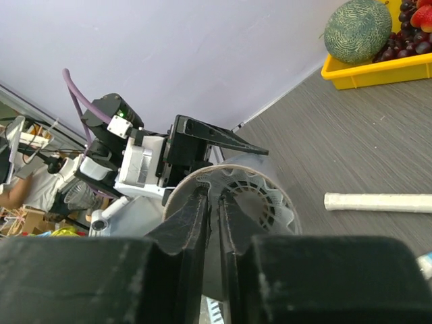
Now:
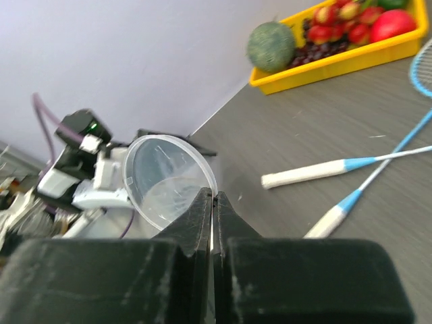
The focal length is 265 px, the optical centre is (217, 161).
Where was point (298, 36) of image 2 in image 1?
[394, 18]
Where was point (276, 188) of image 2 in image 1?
[341, 212]
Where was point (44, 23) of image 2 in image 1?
out of view
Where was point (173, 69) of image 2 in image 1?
[231, 49]
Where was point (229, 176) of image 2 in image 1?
[283, 183]
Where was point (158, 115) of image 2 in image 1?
[209, 99]
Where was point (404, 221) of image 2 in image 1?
out of view
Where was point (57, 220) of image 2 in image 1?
[99, 194]
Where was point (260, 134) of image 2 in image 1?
[326, 138]
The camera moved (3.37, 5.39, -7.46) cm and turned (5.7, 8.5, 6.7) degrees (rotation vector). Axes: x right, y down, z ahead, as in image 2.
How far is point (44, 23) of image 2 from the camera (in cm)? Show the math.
In image 1: out of view, so can't triangulate
Depth ≈ 60.8 cm
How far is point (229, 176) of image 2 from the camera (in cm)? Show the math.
In image 1: (283, 183)
Lens distortion: small
Corrected for the turn = (283, 183) rotated by (-5.7, -8.5, -6.7) degrees = (247, 203)
Parallax in y = 203 − 176 = 27 px
Pixels from centre = 203 − 161 = 42 px
Depth = (focal length × move down − pixels from centre × move ahead) ÷ parallax = (265 × 5.39 − 42 × (-7.46)) ÷ 27 = (1428.35 − (-313.32)) ÷ 27 = 1741.67 ÷ 27 = 64.5 cm
